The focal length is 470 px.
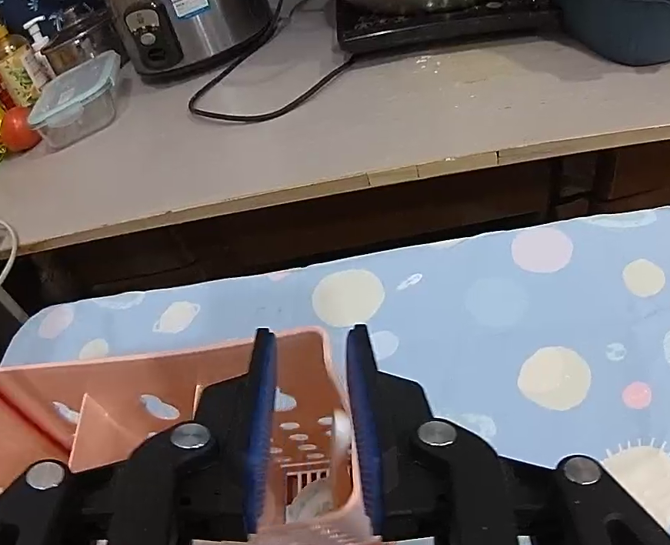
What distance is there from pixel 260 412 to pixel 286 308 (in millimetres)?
279

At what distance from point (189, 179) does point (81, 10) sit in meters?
0.61

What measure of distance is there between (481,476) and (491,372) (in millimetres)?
236

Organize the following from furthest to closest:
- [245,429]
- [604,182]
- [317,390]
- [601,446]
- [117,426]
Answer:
[604,182] > [601,446] > [117,426] > [317,390] > [245,429]

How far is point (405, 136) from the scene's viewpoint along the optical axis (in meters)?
0.43

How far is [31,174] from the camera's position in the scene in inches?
23.23

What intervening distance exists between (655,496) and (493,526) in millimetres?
235

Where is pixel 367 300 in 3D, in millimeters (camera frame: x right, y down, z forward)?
(24, 21, 354)

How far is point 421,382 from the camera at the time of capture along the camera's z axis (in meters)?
0.30

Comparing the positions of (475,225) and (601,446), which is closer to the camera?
(601,446)

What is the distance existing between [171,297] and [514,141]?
1.095 feet

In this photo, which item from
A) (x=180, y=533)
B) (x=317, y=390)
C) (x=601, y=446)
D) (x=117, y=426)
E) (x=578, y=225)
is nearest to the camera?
(x=180, y=533)

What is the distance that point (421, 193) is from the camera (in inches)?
21.10

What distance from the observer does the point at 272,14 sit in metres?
0.68

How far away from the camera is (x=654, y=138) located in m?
0.37

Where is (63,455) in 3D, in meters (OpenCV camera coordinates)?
(-0.155, 0.111, 0.231)

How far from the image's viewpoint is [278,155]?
1.476ft

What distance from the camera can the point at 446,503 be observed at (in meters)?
0.07

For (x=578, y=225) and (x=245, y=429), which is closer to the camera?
(x=245, y=429)

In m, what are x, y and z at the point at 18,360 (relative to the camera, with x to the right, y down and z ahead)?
(-0.323, 0.099, 0.407)

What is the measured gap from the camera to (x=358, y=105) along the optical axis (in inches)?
19.04

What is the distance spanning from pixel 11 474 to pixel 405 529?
0.23m

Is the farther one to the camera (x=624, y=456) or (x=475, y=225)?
(x=475, y=225)
